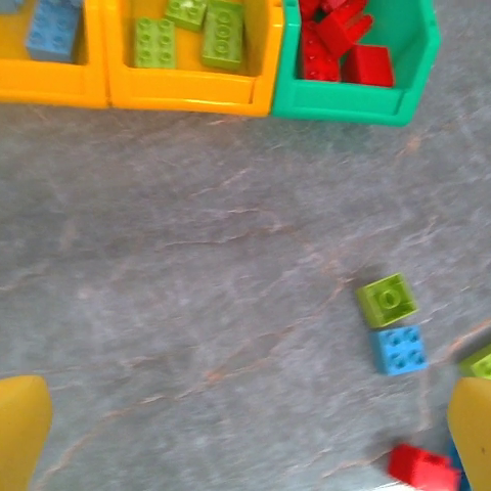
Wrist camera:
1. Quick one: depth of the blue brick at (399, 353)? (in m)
0.292 m
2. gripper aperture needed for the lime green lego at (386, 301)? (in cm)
3.7 cm
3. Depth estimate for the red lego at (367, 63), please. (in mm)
338 mm
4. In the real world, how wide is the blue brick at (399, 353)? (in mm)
36 mm
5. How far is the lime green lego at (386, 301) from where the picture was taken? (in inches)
12.0 in
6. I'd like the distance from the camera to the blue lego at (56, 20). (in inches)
12.0 in
